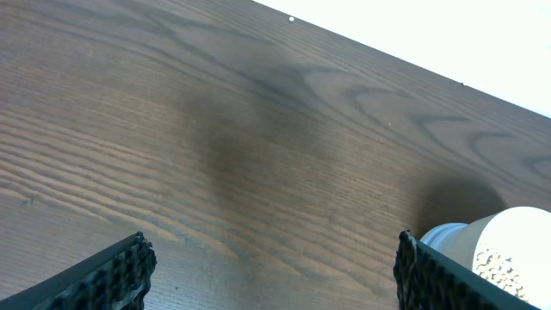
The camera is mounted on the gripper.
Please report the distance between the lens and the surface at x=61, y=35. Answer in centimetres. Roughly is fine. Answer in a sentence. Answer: The estimated depth of the surface at x=61, y=35 from the camera is 33 centimetres.
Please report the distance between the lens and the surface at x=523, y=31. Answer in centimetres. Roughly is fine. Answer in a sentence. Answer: The estimated depth of the surface at x=523, y=31 from the camera is 36 centimetres.
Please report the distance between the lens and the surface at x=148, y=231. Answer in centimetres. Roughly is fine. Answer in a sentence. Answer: The estimated depth of the surface at x=148, y=231 from the camera is 28 centimetres.
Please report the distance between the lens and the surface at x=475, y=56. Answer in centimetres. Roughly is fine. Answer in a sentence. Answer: The estimated depth of the surface at x=475, y=56 from the camera is 41 centimetres.
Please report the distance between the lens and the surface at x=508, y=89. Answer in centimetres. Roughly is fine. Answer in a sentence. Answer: The estimated depth of the surface at x=508, y=89 from the camera is 45 centimetres.
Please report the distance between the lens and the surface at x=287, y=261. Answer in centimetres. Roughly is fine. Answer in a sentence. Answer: The estimated depth of the surface at x=287, y=261 from the camera is 31 centimetres.
